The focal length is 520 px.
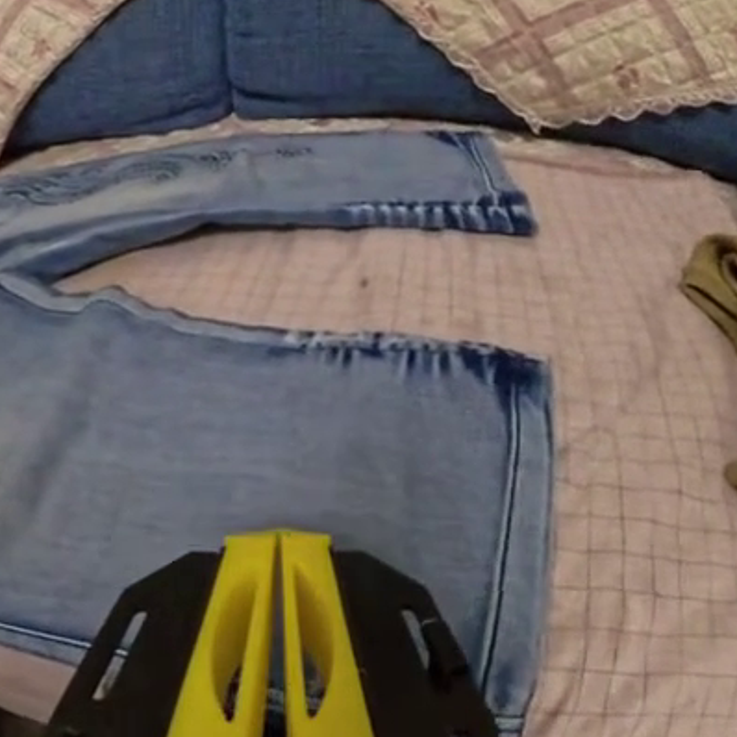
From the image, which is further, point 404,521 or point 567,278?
point 567,278

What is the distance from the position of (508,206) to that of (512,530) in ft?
0.873

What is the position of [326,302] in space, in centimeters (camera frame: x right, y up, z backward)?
(-2.4, 4.0, -32.0)

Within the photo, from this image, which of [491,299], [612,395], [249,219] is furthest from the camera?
[249,219]

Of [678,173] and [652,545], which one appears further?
[678,173]

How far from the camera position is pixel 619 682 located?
169 mm

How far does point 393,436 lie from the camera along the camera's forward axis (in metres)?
0.245

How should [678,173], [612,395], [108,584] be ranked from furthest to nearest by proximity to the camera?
[678,173] → [612,395] → [108,584]

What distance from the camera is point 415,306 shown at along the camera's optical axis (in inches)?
12.47

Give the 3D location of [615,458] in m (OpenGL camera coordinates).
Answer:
(0.122, -0.037, -0.241)

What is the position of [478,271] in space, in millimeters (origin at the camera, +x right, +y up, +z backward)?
(72, 65, -347)

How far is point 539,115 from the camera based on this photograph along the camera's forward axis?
513 mm

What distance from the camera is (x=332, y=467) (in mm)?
230

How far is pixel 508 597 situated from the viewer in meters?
0.188

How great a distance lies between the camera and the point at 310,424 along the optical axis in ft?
0.818

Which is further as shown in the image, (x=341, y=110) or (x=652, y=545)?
(x=341, y=110)

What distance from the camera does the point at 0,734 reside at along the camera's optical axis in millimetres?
514

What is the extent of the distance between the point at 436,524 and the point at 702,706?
0.467 ft

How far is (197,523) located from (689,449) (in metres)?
0.249

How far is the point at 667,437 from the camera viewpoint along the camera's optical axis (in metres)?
0.252

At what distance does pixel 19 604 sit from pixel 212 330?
18.5cm

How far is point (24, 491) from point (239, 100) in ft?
1.786

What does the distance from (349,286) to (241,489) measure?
0.158 m
